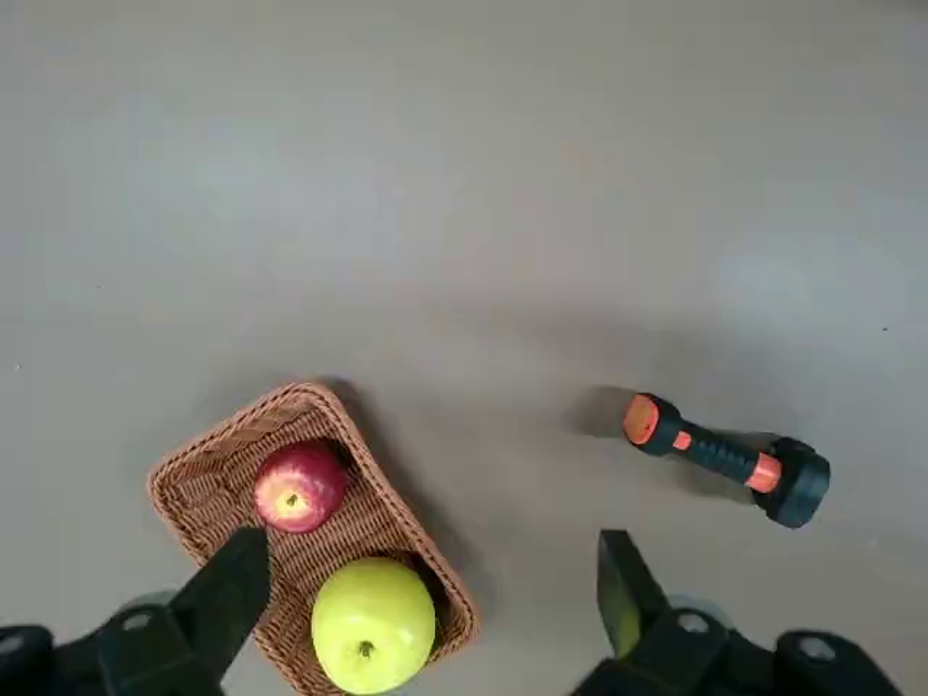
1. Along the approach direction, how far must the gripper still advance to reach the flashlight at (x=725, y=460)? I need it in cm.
32.7 cm.
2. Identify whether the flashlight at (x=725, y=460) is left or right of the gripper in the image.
Right.
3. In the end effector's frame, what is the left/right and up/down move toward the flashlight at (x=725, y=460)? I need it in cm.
Right 22.8 cm, then down 8.2 cm.
